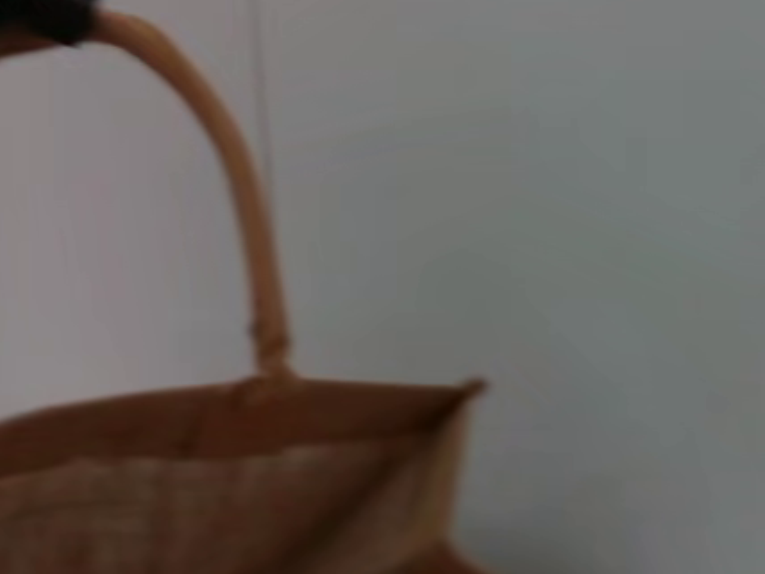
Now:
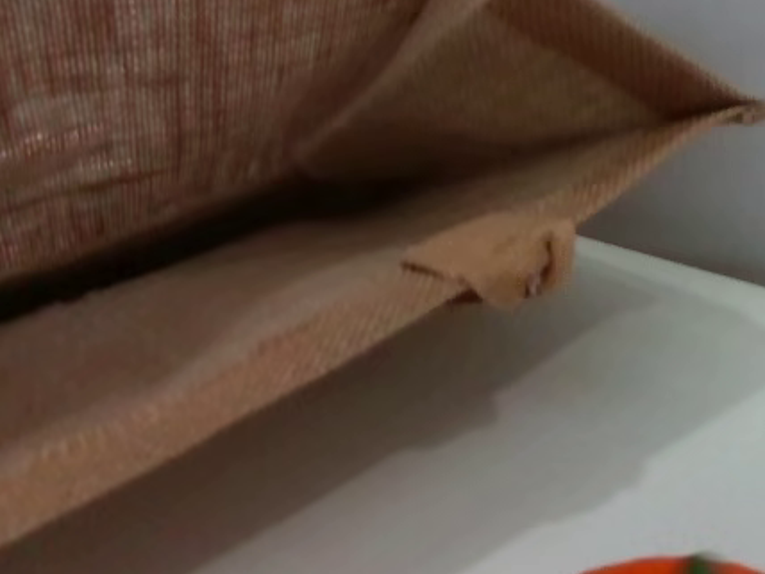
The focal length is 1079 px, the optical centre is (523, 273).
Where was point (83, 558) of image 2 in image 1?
out of view
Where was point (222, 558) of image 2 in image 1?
out of view
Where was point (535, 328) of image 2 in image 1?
out of view
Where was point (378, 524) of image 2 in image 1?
out of view
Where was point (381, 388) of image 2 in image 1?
out of view
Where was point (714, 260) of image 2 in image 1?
out of view
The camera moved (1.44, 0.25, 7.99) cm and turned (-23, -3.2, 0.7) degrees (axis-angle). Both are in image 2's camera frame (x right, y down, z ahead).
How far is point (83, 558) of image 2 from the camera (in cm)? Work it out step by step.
Match in image 1: out of view, so can't triangulate
Estimated depth ≈ 32.8 cm
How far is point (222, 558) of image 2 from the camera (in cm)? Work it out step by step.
Match in image 1: out of view, so can't triangulate
Estimated depth ≈ 32.2 cm
